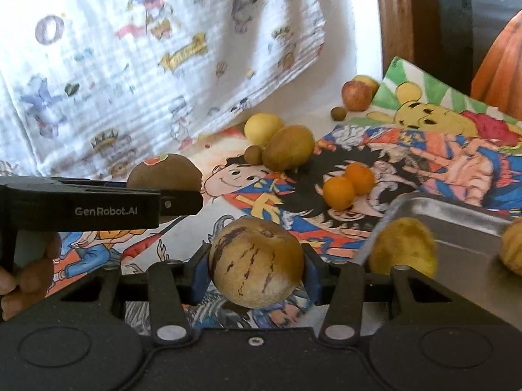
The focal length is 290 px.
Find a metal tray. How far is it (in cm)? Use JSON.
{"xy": [467, 232], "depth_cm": 21.9}
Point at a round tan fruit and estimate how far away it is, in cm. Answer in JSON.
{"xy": [256, 262], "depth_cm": 11.1}
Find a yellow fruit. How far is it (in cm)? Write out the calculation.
Pixel: (262, 125)
Endpoints: (249, 140), (274, 114)
Span in the image = √((274 - 249)² + (140 - 114)²) = 36 px
True span ≈ 5.3 cm
Distance = focal length · true span / span in the image = 290 · 5.3 / 36 = 42.7 cm
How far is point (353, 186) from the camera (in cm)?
28.4
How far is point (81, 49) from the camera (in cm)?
24.8
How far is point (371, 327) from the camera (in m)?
0.15
